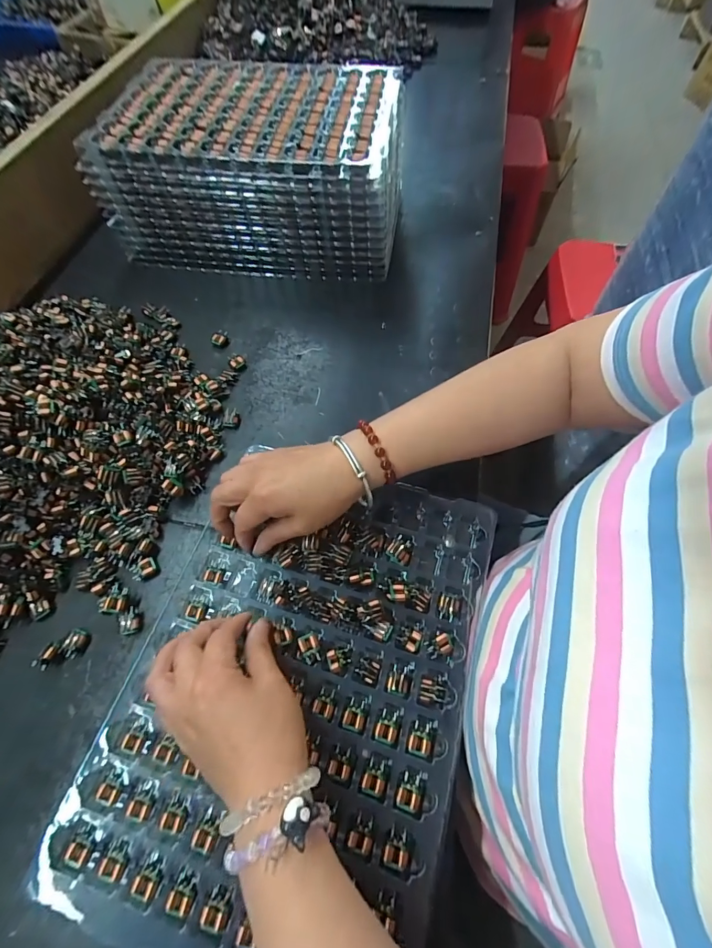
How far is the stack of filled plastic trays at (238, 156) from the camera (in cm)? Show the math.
Edges: (77, 162), (400, 175)
Real span: about 41.8 cm
Span in pixels = sqrt((400 - 77)^2 + (175 - 162)^2) = 323 px
Focal length: about 410 px
Distance = focal length * real span / span in pixels = 410 * 41.8 / 323 = 53.1 cm
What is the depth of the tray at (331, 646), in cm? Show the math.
Edges: (40, 841), (445, 841)
Real span: about 30.0 cm
Span in pixels = 445 - 40 = 405 px
Distance = focal length * real span / span in pixels = 410 * 30.0 / 405 = 30.4 cm
